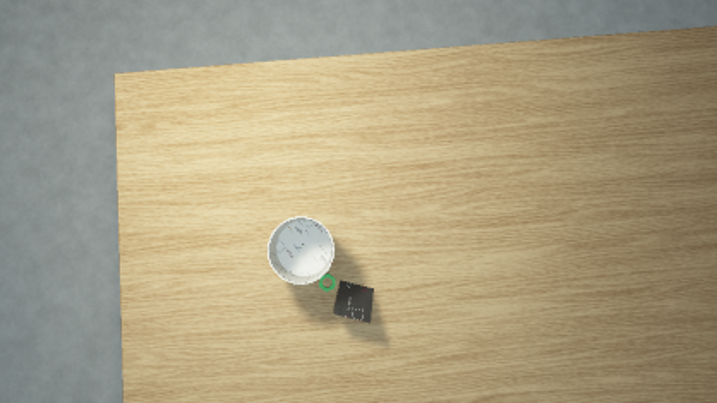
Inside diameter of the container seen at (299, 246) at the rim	0.118 metres
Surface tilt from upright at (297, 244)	90 deg
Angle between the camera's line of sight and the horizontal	86 deg
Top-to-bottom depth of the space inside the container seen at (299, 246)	0.138 metres
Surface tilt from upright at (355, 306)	35 deg
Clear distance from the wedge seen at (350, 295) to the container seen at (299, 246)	0.041 metres
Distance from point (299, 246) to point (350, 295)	0.146 metres
